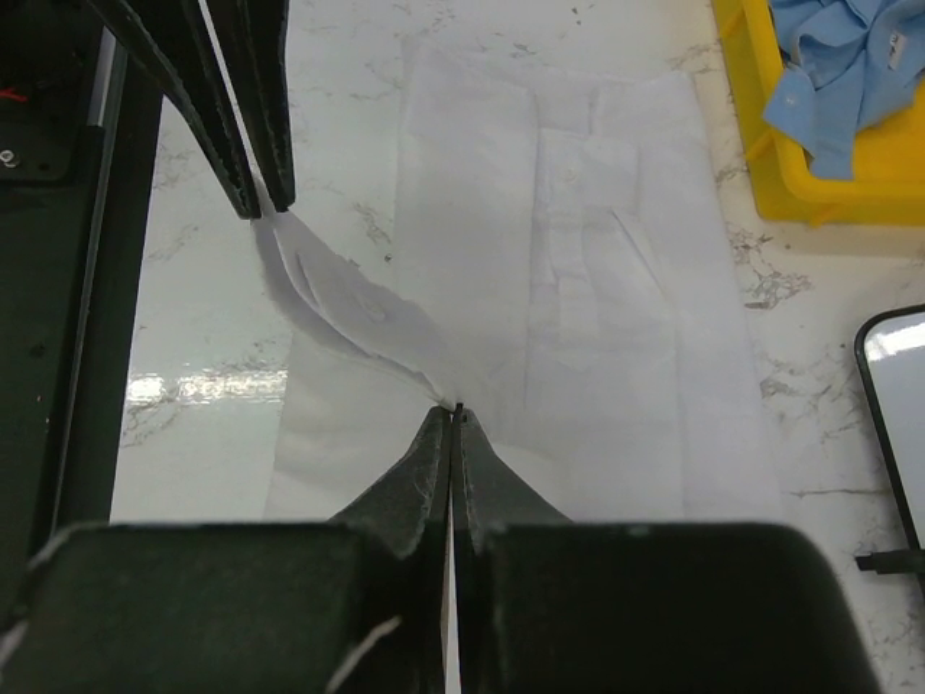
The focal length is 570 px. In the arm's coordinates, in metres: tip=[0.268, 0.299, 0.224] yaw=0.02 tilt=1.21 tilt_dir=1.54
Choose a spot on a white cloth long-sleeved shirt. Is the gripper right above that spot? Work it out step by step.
White cloth long-sleeved shirt: pixel (578, 289)
Spot straight below the gripper: (408, 497)
Gap right in the image: about 0.113 m
Gap up in the image: about 0.140 m
Image right, in the arm's axes = (cos(yaw), sin(yaw)) = (cos(0.02), sin(0.02)) = (1.000, 0.020)
Image up, in the arm's axes = (-sin(yaw), cos(yaw)) = (-0.020, 1.000)
Move = gap right * image right + gap up * image up = 0.113 * (1.000, 0.020) + 0.140 * (-0.020, 1.000) = (0.110, 0.142) m
Goal = tip + move = (0.268, 0.299) + (0.110, 0.142) = (0.378, 0.441) m
Length of the move = sqrt(0.110^2 + 0.142^2) = 0.180 m
Lined up (within 0.02 m)? 0.180 >= 0.02, so no
